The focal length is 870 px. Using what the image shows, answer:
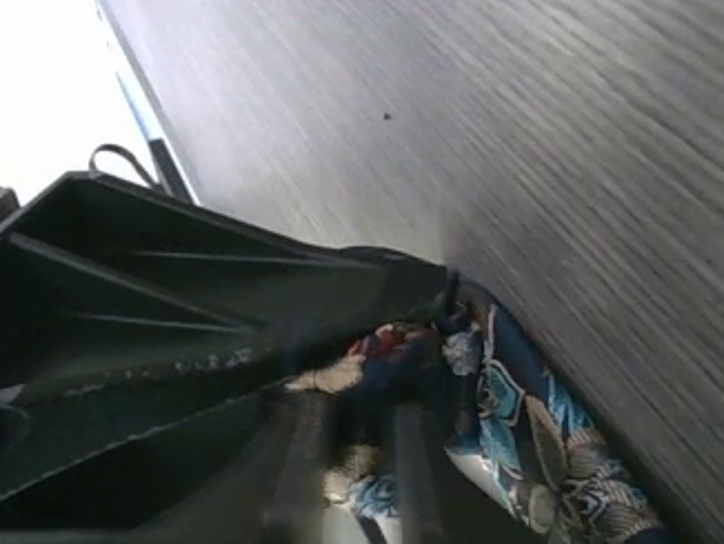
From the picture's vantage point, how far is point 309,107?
22.5 centimetres

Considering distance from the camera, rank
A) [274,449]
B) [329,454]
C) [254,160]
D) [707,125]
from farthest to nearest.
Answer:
[254,160], [329,454], [274,449], [707,125]

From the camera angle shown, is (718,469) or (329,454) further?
(329,454)

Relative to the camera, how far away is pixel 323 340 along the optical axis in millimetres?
147

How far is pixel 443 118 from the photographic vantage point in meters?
0.15

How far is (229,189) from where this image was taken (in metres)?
0.41

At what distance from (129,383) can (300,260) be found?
0.04 m

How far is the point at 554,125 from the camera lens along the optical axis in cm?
11.4

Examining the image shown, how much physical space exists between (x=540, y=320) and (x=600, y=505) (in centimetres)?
3.0

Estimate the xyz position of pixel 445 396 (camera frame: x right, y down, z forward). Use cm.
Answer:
(1.4, 2.1, 14.5)

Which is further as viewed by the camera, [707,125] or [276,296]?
[276,296]

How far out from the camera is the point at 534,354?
0.453ft

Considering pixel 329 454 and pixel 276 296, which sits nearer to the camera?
pixel 329 454

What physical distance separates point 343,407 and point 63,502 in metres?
0.06

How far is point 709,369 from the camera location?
0.323ft

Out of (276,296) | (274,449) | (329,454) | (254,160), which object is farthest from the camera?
(254,160)

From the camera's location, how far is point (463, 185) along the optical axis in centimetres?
14.9

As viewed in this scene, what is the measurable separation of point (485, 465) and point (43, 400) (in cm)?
7.1

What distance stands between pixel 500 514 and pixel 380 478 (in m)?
0.06

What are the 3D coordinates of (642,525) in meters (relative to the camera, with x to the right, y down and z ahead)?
(0.038, 0.035, 0.116)

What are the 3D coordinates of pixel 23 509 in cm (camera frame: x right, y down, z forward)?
(-6.3, 4.4, 16.1)

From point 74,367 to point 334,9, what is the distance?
0.294ft

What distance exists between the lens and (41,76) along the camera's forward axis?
2.558 feet
